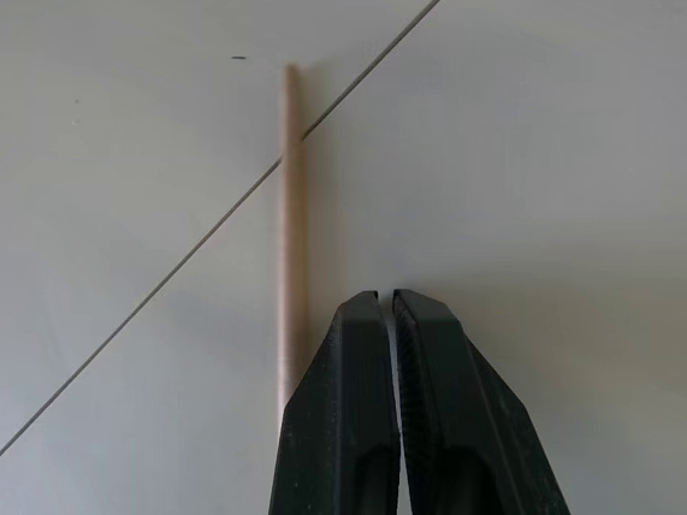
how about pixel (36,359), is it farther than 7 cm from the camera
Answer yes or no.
Yes

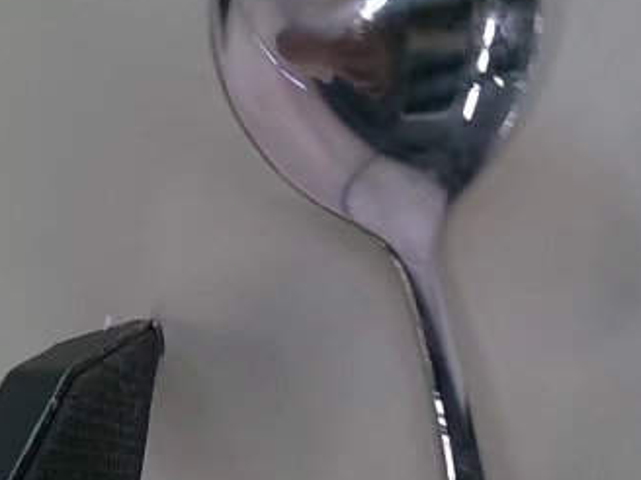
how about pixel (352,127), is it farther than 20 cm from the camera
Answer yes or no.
No

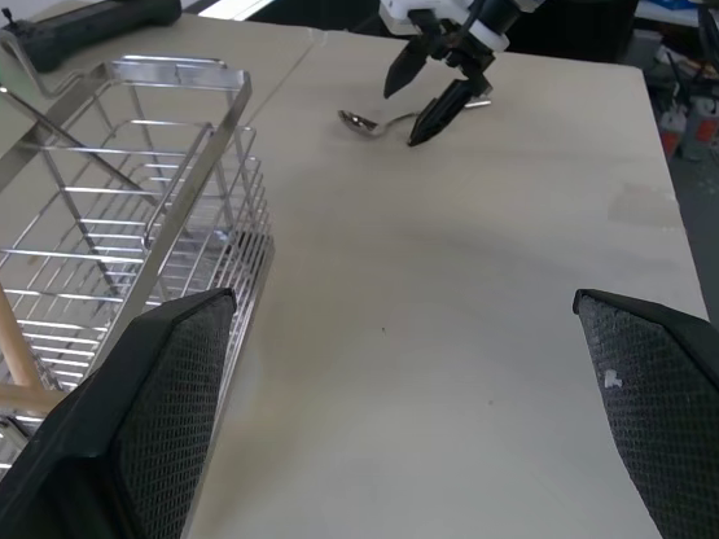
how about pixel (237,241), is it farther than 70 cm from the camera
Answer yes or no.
No

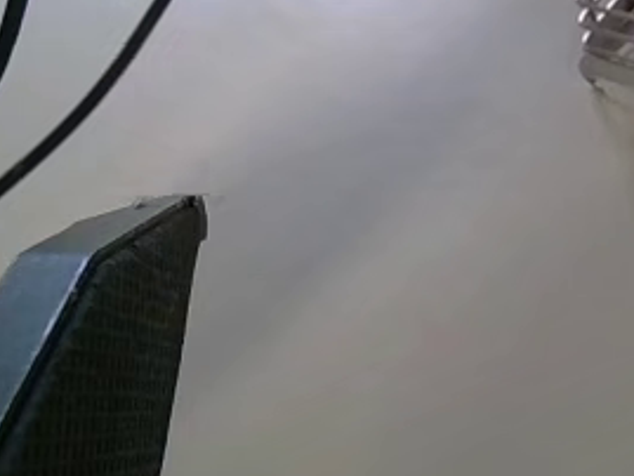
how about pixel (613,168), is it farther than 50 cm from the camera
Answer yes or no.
No

